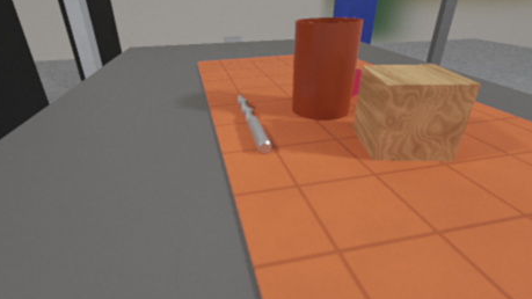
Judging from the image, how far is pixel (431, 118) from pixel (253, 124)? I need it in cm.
14.1 centimeters
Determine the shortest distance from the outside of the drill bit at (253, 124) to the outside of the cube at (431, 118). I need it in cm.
7.9 centimeters
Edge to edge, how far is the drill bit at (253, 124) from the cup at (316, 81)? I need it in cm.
4.6 centimeters
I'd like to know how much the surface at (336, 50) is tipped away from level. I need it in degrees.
90°
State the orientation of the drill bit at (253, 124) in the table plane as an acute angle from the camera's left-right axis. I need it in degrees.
77°
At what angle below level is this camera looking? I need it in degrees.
29°
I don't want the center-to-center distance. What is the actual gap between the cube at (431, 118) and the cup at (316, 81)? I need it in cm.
2.4 centimeters
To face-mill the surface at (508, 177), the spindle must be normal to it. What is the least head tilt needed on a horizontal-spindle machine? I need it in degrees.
90°
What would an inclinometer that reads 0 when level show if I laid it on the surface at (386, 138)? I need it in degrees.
90°
